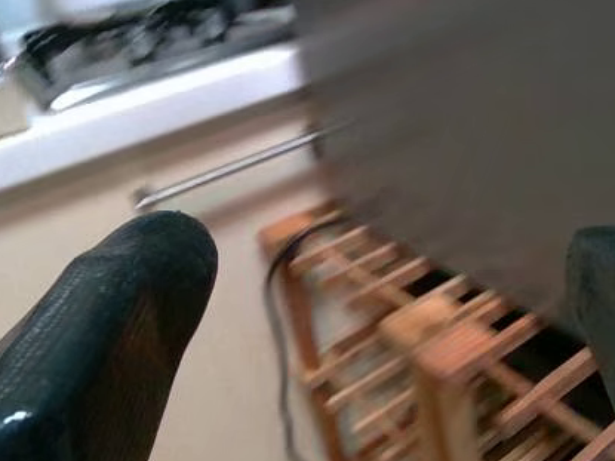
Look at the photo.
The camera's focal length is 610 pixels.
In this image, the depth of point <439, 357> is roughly forty centimetres.
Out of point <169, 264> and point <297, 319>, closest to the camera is point <169, 264>.
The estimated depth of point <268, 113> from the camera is fifty-seven centimetres.
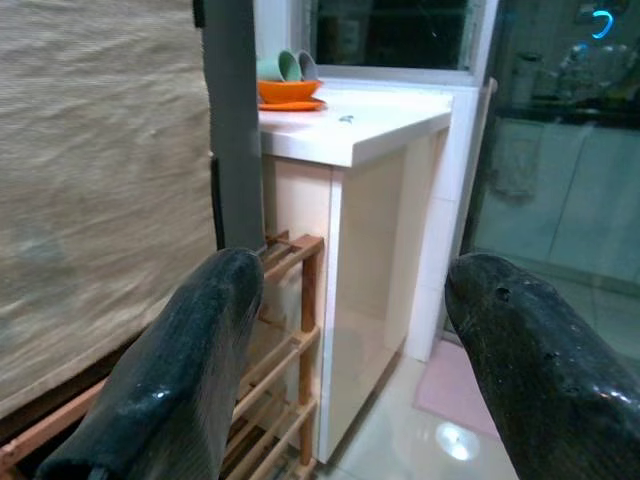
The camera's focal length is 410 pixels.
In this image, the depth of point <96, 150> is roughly thirty-one centimetres.
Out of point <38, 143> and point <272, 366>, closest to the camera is point <38, 143>.
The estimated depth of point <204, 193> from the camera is forty-two centimetres.
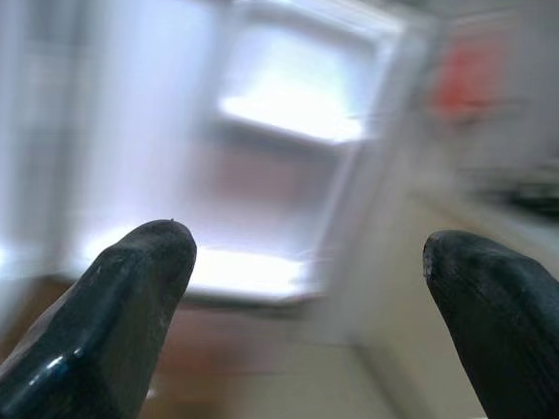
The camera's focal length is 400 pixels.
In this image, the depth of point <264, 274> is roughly fifty-four centimetres.
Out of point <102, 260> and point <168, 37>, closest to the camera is point <102, 260>.
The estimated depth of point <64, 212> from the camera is forty-five centimetres.
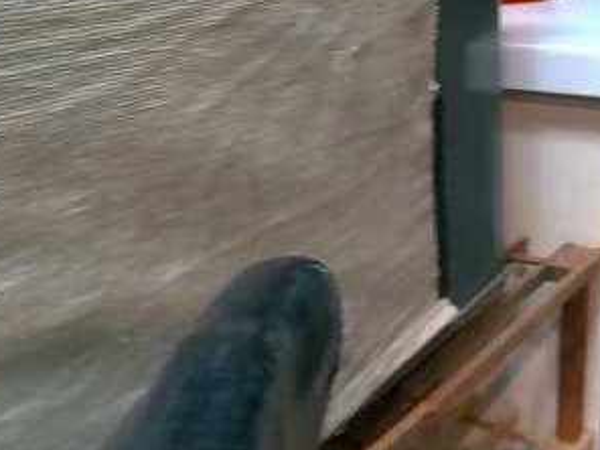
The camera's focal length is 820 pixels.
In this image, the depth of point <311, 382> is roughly nine centimetres.
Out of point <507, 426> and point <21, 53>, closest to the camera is point <21, 53>.
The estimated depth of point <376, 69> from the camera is thirty-nine centimetres.
